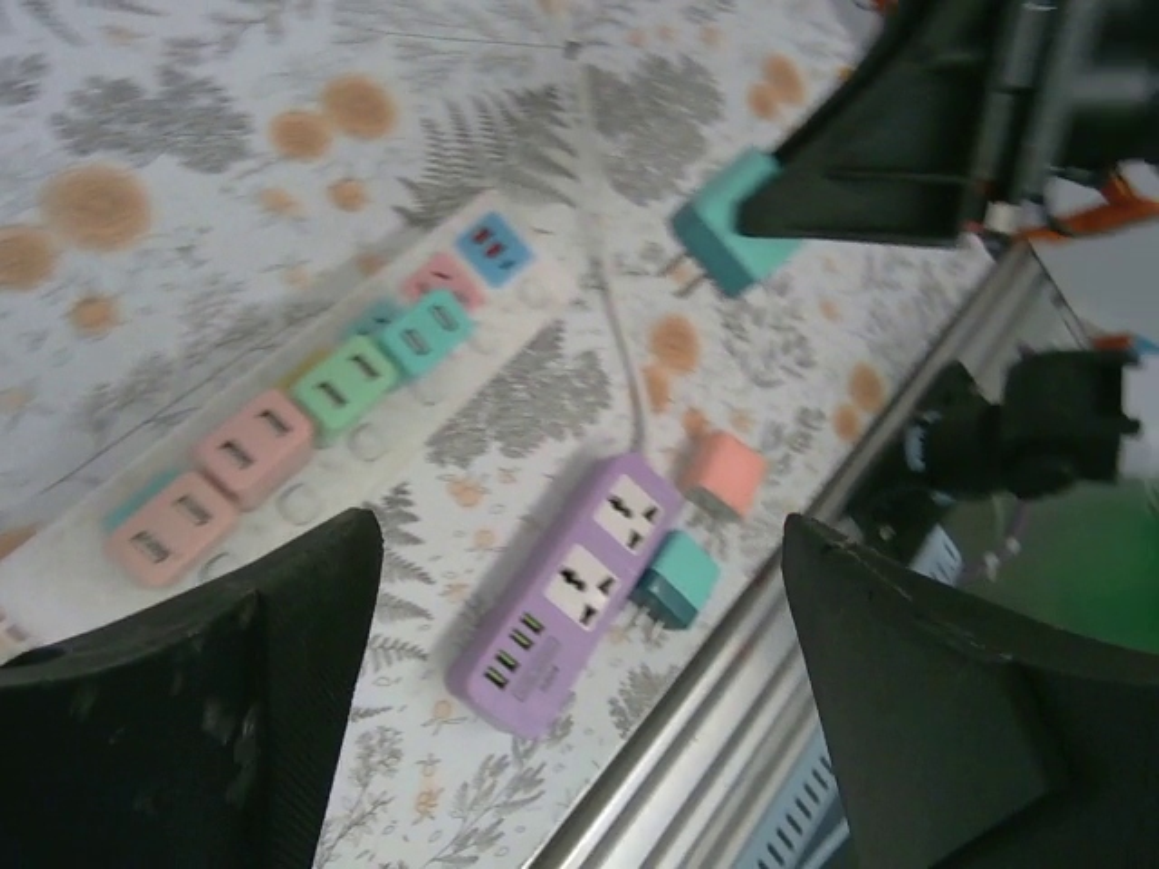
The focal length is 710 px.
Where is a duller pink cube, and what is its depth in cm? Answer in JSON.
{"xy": [263, 444], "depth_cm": 26.8}
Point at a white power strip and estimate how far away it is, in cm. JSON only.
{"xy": [62, 589], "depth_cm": 26.8}
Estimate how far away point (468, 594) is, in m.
0.373
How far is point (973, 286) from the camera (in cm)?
65.3
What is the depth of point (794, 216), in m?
0.269
